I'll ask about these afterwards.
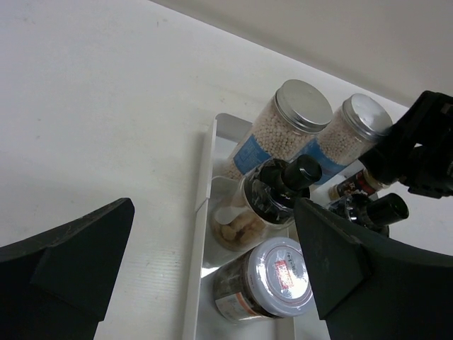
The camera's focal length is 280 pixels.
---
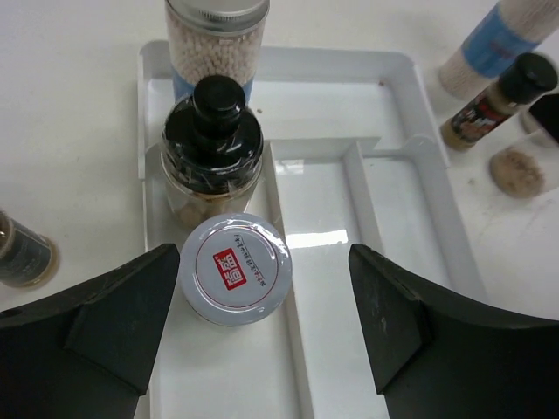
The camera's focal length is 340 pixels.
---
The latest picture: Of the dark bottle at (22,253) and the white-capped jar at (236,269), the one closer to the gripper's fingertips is the white-capped jar.
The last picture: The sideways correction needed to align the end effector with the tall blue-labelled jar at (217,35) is 2.6 cm left.
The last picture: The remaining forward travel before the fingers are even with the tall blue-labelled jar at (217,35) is 11.1 cm.
